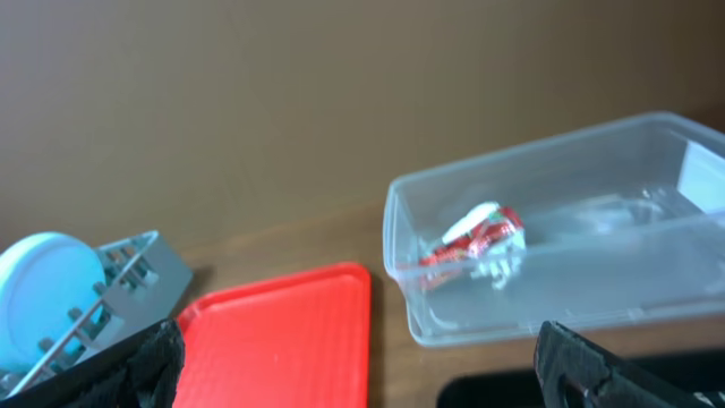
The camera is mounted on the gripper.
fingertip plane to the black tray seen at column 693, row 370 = 4.6 inches
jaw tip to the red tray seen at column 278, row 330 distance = 15.9 inches
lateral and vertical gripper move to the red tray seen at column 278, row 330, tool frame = left by 4.1 inches, down by 10.6 inches
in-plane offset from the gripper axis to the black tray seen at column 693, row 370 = right by 9.3 inches, down by 5.7 inches
